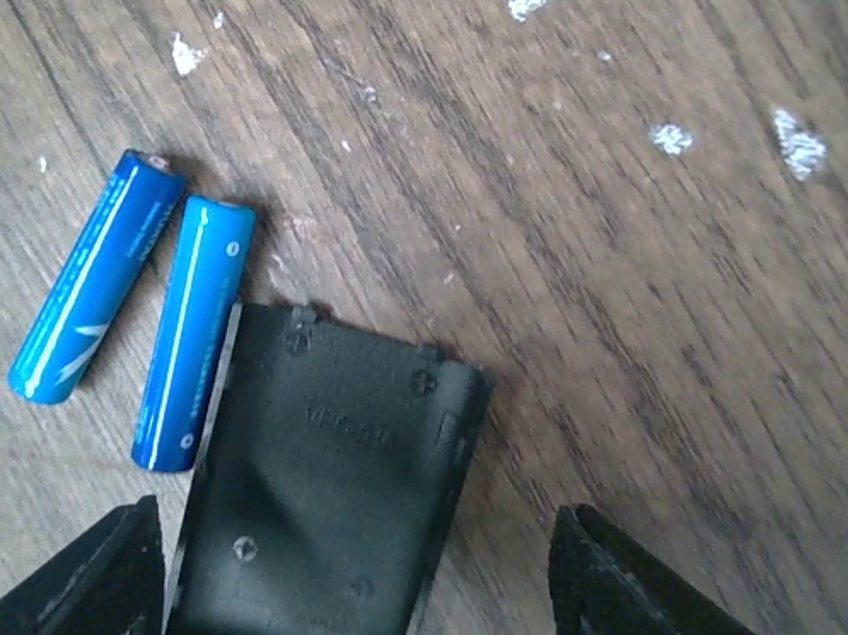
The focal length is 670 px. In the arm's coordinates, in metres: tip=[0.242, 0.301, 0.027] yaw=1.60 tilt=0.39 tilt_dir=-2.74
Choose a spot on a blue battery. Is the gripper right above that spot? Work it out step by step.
Blue battery: pixel (142, 193)
Spot straight below the gripper: (388, 530)
Gap right in the picture ≈ -0.037 m
Gap up in the picture ≈ 0.050 m
Picture right, in the arm's axes = (cos(yaw), sin(yaw)) = (cos(1.60), sin(1.60)) = (-0.029, 1.000)
Picture up, in the arm's axes = (-sin(yaw), cos(yaw)) = (-1.000, -0.029)
Move = gap right · picture right + gap up · picture up = -0.037 · (-0.029, 1.000) + 0.050 · (-1.000, -0.029) = (-0.049, -0.038) m
Goal = tip + move = (0.242, 0.301) + (-0.049, -0.038) = (0.193, 0.263) m
Distance to move = √((-0.049)² + (-0.038)²) = 0.062 m
Lined up (within 0.02 m)? 0.062 ≥ 0.02, so no
